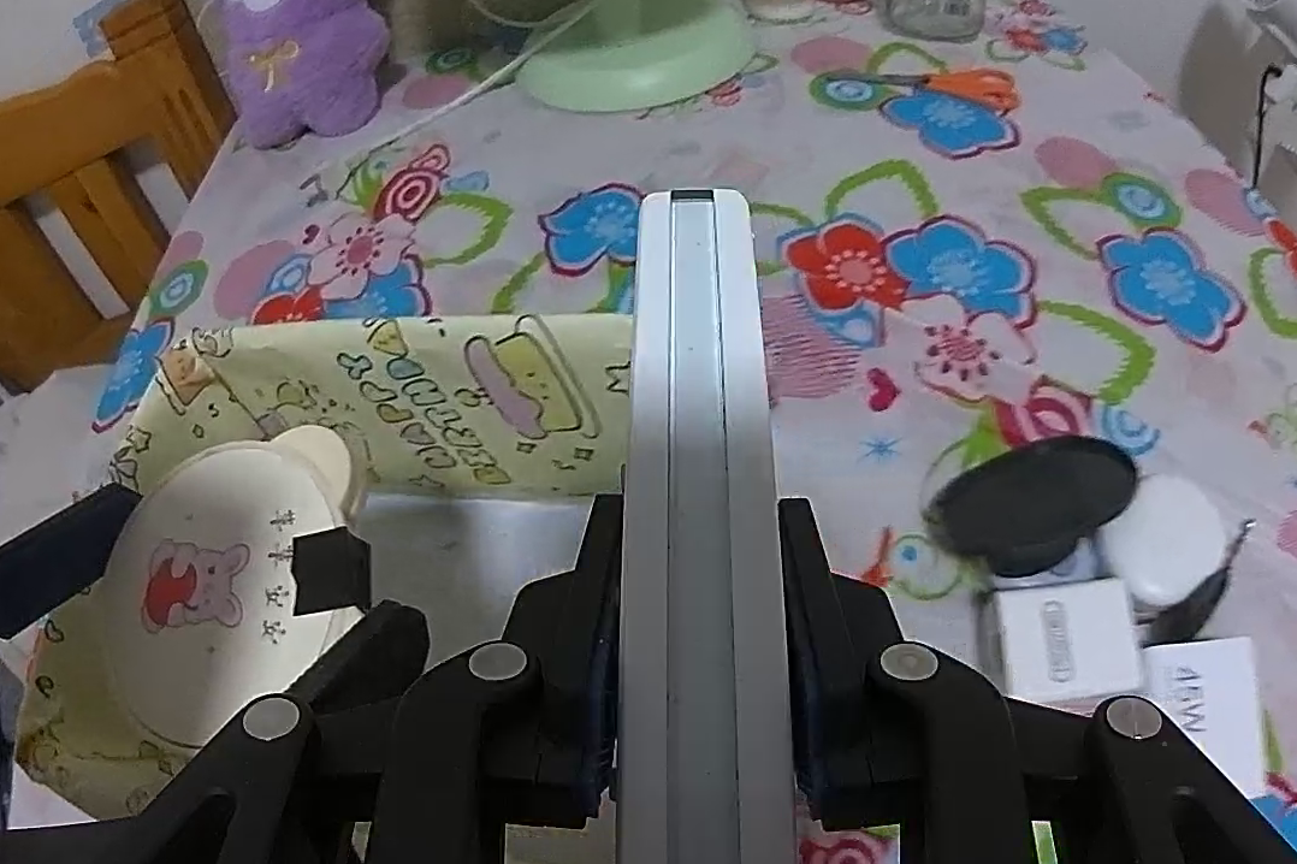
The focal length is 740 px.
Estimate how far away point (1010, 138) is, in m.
0.40
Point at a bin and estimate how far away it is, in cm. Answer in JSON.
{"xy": [418, 377], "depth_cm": 21.2}
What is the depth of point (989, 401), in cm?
28.0
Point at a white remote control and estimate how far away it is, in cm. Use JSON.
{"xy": [698, 569], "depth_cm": 8.9}
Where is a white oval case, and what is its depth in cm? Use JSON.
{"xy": [1173, 543], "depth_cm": 21.0}
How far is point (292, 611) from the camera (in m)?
0.12
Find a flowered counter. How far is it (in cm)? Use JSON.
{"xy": [1007, 182], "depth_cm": 37.2}
